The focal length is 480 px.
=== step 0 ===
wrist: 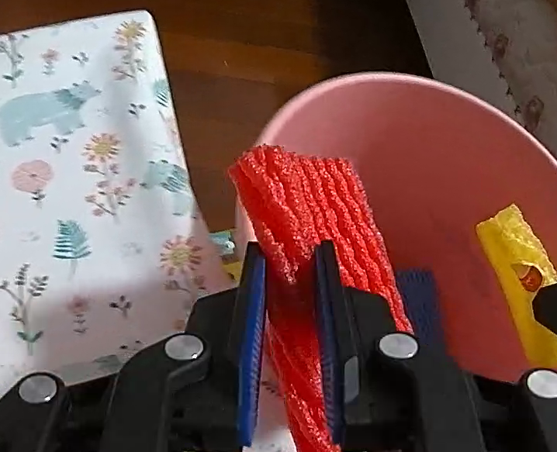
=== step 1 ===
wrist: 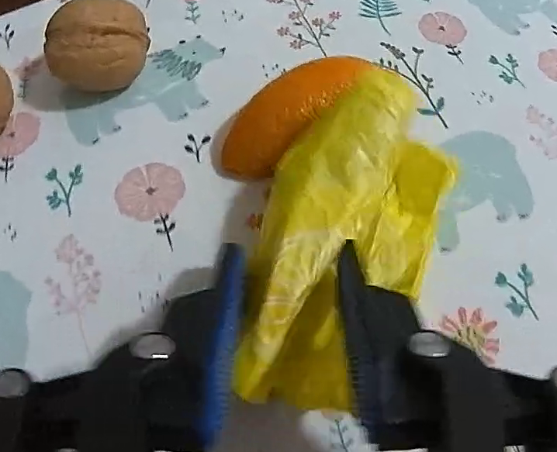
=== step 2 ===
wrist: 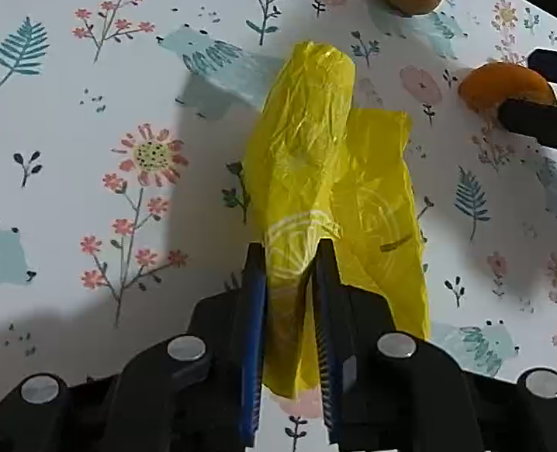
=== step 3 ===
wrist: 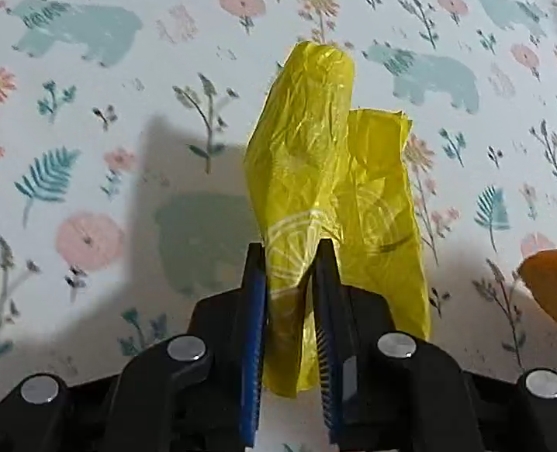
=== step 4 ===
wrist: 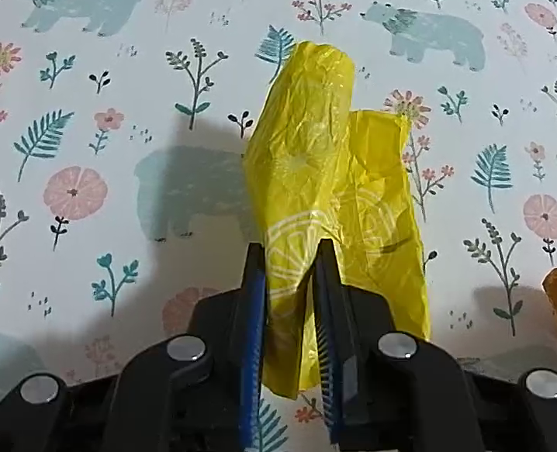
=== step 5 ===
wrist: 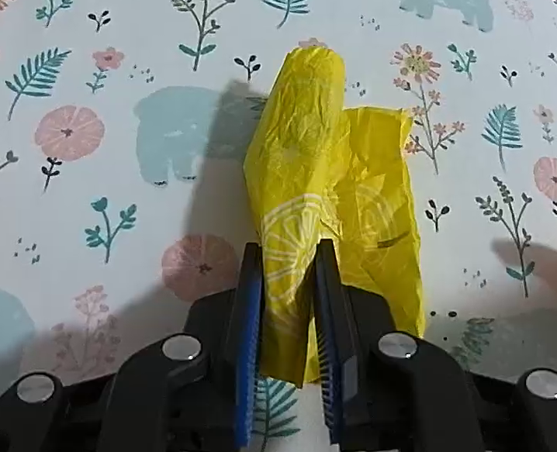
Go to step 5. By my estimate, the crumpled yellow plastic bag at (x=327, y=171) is 12 cm from the camera.
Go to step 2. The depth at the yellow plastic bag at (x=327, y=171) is 12 cm.
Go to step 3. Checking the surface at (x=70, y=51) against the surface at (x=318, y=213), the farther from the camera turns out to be the surface at (x=70, y=51).
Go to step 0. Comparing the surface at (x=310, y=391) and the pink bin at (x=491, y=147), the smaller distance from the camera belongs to the surface at (x=310, y=391).
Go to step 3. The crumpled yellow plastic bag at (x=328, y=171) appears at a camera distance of 12 cm.
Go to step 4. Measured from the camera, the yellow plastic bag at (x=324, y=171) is 12 cm away.
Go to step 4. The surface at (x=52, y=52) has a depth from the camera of 18 cm.
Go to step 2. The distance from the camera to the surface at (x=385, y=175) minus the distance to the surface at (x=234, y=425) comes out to 7 cm.
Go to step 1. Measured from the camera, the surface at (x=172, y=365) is 8 cm away.
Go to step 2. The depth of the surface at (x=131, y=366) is 8 cm.
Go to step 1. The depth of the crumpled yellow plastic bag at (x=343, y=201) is 12 cm.
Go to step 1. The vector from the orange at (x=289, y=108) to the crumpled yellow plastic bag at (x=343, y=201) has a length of 4 cm.
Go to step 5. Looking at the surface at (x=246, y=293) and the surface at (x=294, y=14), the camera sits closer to the surface at (x=246, y=293).
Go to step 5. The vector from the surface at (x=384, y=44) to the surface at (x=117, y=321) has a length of 14 cm.
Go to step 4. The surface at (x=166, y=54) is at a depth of 19 cm.
